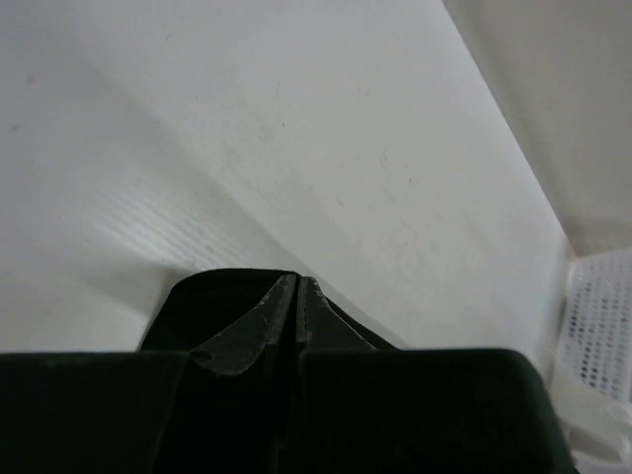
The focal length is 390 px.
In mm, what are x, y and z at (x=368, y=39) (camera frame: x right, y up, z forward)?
(52, 176, 330)

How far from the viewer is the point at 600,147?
52.2cm

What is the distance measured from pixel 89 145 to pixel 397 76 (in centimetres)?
27.5

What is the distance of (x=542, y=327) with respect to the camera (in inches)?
23.60

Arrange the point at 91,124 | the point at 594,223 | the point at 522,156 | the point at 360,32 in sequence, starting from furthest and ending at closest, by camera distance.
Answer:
the point at 594,223 → the point at 522,156 → the point at 360,32 → the point at 91,124

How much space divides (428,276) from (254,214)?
0.698ft

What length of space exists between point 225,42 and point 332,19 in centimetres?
10.6

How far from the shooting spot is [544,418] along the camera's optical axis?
3.1cm

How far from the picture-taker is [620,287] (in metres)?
0.601

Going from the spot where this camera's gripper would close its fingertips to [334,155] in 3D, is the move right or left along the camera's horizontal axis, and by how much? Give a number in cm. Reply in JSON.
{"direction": "right", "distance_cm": 2.5}

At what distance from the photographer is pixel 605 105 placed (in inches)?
18.35

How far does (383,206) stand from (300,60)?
0.140 metres

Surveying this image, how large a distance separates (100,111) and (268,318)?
163 millimetres

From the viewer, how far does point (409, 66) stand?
369 millimetres

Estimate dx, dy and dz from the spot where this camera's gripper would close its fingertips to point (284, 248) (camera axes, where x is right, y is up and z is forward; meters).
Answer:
(-0.012, 0.012, 0.123)

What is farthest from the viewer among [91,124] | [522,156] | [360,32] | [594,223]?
[594,223]

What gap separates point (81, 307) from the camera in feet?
0.627

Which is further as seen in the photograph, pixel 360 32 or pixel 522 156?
pixel 522 156

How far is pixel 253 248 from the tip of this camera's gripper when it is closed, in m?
0.112

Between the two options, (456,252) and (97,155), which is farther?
(456,252)

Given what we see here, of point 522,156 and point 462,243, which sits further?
point 522,156

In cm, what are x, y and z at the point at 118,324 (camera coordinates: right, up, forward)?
(-10.0, -4.3, 20.2)

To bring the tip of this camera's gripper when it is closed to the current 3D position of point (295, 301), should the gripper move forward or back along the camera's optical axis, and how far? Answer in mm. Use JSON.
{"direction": "back", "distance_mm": 36}

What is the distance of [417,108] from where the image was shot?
1.238 feet

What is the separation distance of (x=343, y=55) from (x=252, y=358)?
0.976 feet

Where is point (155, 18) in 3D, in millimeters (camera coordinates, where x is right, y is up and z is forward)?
(-86, 126, 214)

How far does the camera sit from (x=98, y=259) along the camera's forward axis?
196 millimetres
